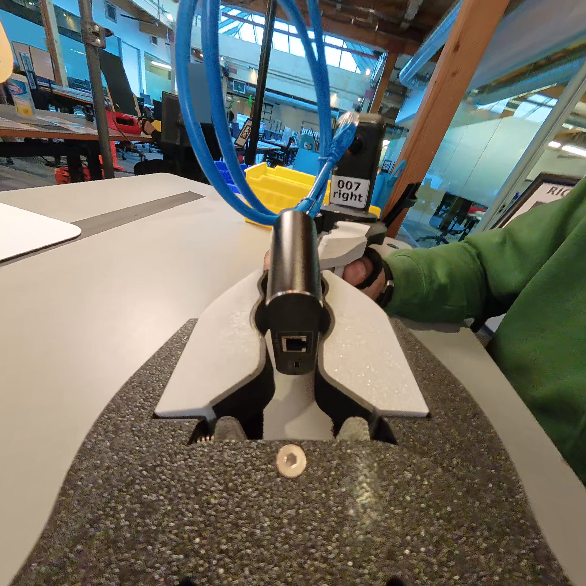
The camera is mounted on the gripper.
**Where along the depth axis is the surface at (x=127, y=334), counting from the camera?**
roughly 0.219m

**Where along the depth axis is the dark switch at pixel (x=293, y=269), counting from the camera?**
roughly 0.095m

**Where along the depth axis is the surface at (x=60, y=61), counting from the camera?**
roughly 4.952m

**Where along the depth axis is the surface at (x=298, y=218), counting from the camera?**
roughly 0.117m

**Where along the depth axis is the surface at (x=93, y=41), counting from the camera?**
roughly 0.492m

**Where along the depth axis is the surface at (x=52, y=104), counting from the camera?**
roughly 3.647m

